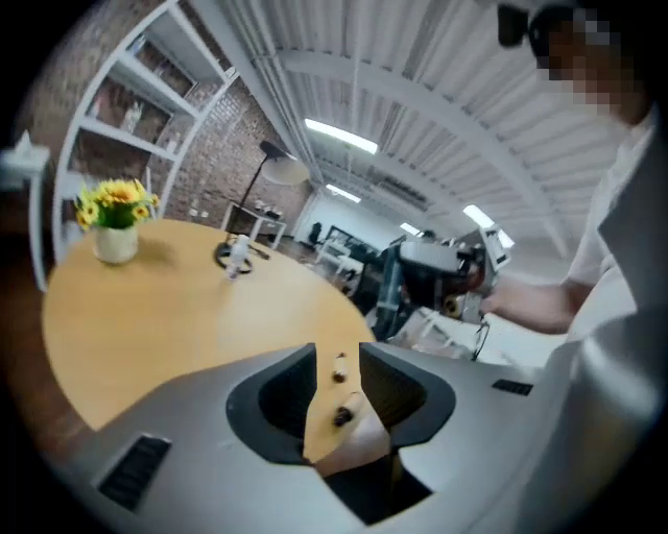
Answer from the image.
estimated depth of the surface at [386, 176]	12.3 ft
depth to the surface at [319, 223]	17.3 ft
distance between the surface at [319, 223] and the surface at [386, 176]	8.5 ft
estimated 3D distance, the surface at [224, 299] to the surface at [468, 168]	11.0 ft
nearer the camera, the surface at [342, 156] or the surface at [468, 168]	the surface at [468, 168]
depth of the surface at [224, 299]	1.1 ft
